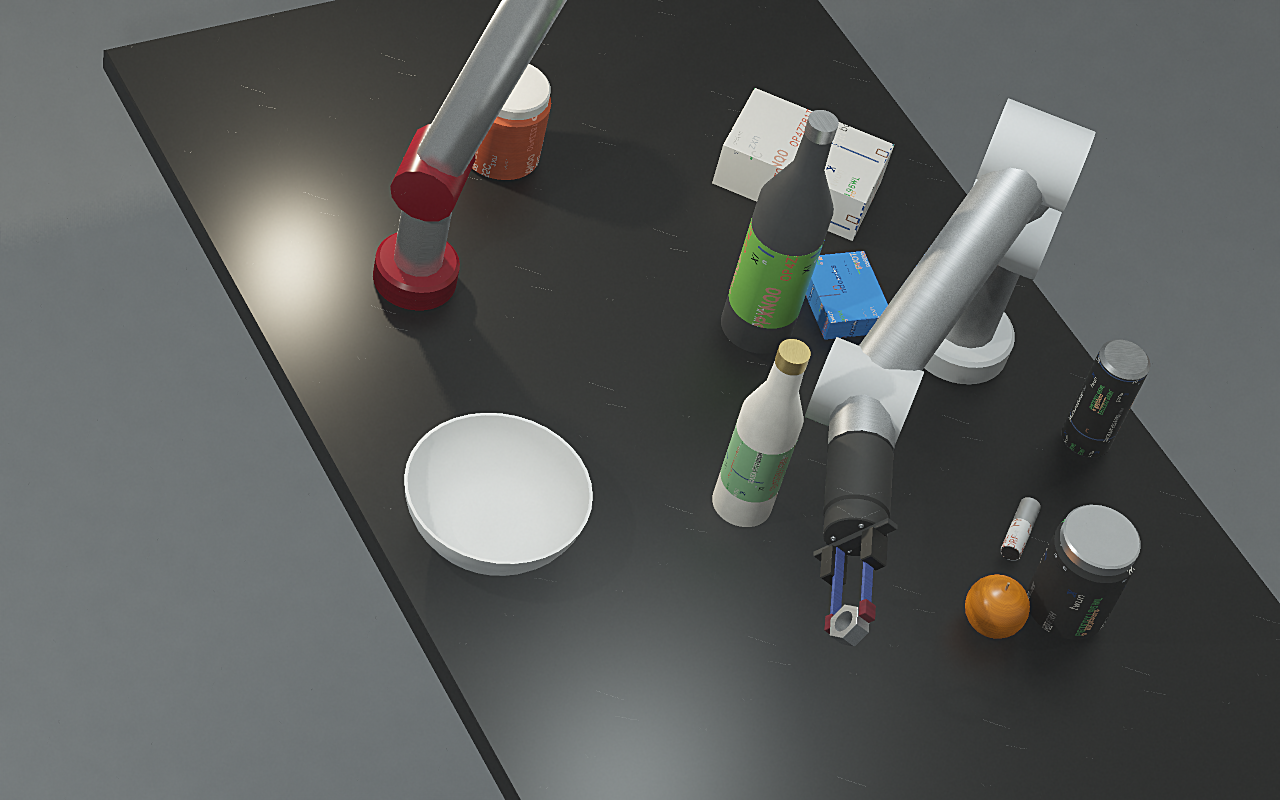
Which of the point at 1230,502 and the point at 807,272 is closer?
the point at 807,272

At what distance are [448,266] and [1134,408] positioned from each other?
1543 mm

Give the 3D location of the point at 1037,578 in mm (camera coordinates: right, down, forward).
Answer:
(384, 173, 2574)

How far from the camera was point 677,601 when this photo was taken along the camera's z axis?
253.4 centimetres

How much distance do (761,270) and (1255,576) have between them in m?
0.587

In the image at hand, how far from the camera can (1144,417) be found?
3.925 meters

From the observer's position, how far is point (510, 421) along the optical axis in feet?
8.383

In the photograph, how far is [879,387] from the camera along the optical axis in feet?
8.332

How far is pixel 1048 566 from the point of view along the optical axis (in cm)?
254.7

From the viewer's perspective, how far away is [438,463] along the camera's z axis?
2547mm

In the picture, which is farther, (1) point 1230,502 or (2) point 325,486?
(1) point 1230,502

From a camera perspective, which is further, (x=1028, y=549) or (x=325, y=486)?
(x=325, y=486)

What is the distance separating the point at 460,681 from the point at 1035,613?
0.572 metres

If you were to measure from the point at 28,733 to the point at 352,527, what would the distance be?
0.521 metres

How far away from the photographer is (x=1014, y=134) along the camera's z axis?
2.566m

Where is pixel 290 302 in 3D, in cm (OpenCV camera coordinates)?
(-35.2, -9.8, 268.4)

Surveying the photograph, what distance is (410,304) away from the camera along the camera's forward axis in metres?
2.696
